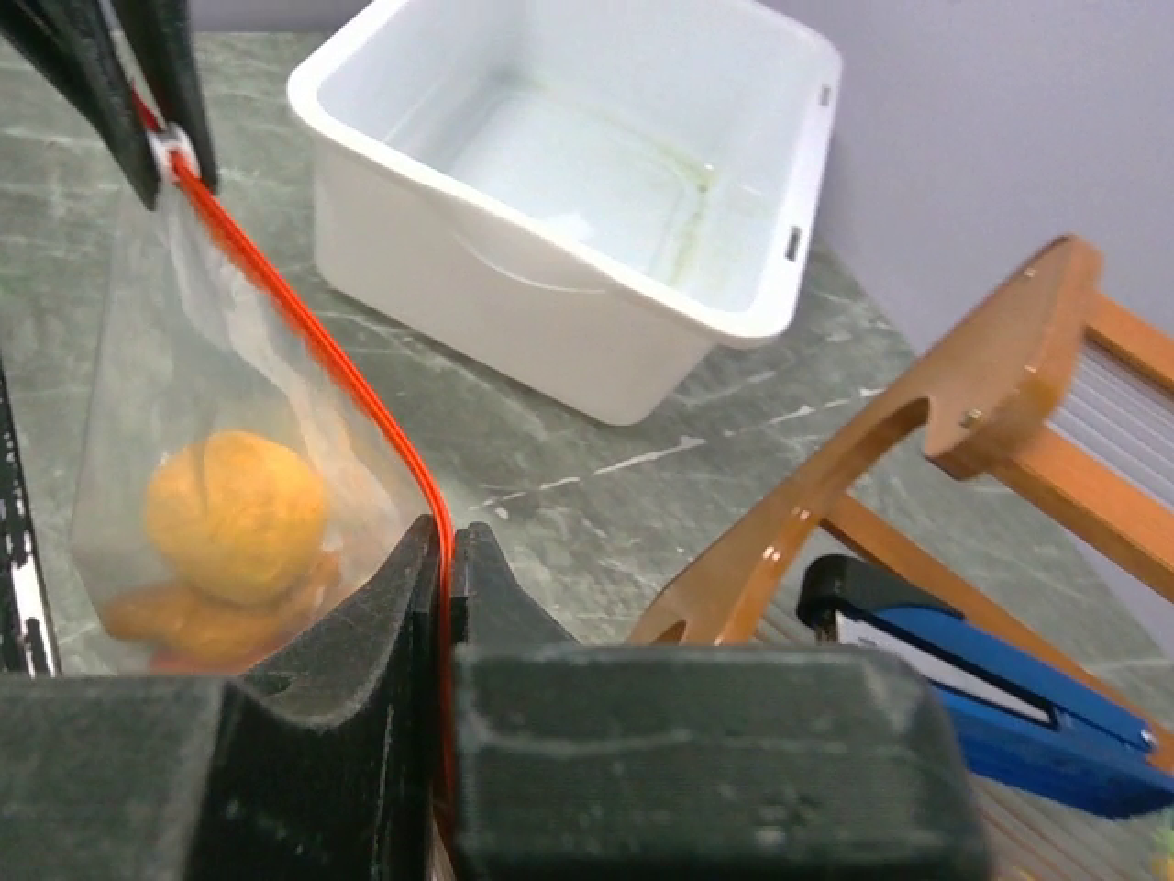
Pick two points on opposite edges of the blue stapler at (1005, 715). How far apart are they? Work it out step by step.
Physical size: about 15.7 cm
Edges: (799, 593), (1164, 809)
Apparent size = sqrt((1164 - 799)^2 + (809 - 593)^2) = 424 px
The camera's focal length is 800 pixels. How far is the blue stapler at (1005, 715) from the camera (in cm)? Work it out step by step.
Depth = focal length * physical size / apparent size = 800 * 15.7 / 424 = 29.6 cm
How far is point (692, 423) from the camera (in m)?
0.584
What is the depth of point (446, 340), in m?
0.547
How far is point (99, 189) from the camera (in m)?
0.555
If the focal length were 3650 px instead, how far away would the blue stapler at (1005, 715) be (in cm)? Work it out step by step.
Depth = focal length * physical size / apparent size = 3650 * 15.7 / 424 = 135.2 cm
